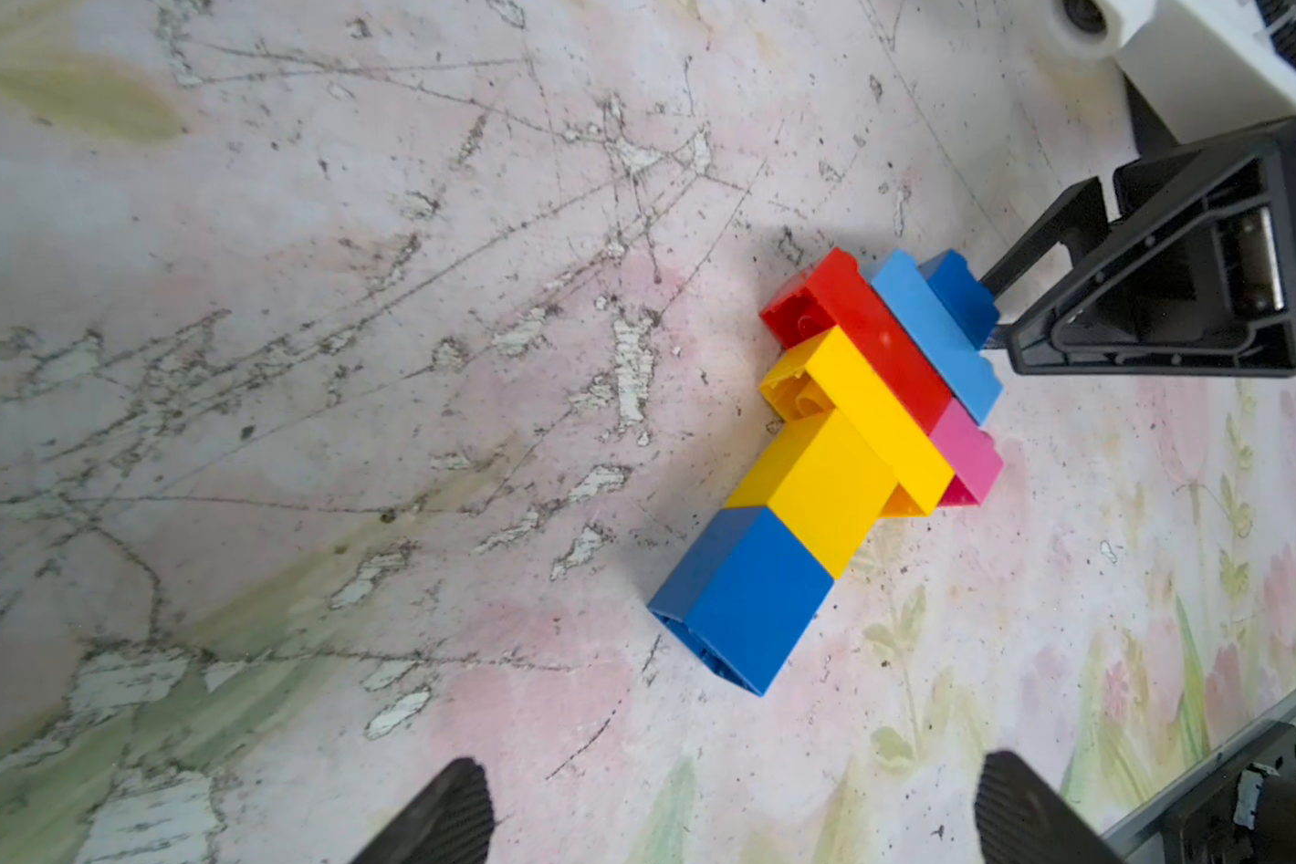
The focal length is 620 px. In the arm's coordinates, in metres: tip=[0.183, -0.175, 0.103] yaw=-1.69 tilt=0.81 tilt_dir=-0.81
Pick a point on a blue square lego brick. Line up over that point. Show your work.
Blue square lego brick: pixel (902, 286)
Spot straight below the gripper: (550, 674)
Error right in the picture ≈ 0.103 m
Error up in the picture ≈ 0.113 m
Picture right, in the arm's axes = (cos(yaw), sin(yaw)) = (cos(-1.69), sin(-1.69)) = (-0.119, -0.993)
Picture up, in the arm's axes = (-sin(yaw), cos(yaw)) = (0.993, -0.119)
Move = error right × picture right + error up × picture up = 0.103 × (-0.119, -0.993) + 0.113 × (0.993, -0.119) = (0.100, -0.116) m
New position = tip + move = (0.183, -0.175) + (0.100, -0.116) = (0.283, -0.291) m
Distance to move = √(0.100² + (-0.116)²) = 0.153 m
Lined up before moving (within 0.02 m)? 0.153 ≥ 0.02, so no
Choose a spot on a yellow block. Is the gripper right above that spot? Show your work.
Yellow block: pixel (822, 479)
Spot straight below the gripper: (550, 674)
Error right in the picture ≈ 0.070 m
Error up in the picture ≈ 0.051 m
Picture right, in the arm's axes = (cos(yaw), sin(yaw)) = (cos(-1.69), sin(-1.69)) = (-0.119, -0.993)
Picture up, in the arm's axes = (-sin(yaw), cos(yaw)) = (0.993, -0.119)
Move = error right × picture right + error up × picture up = 0.070 × (-0.119, -0.993) + 0.051 × (0.993, -0.119) = (0.042, -0.076) m
New position = tip + move = (0.183, -0.175) + (0.042, -0.076) = (0.225, -0.251) m
Distance to move = √(0.042² + (-0.076)²) = 0.087 m
Lined up (within 0.02 m)? 0.087 ≥ 0.02, so no
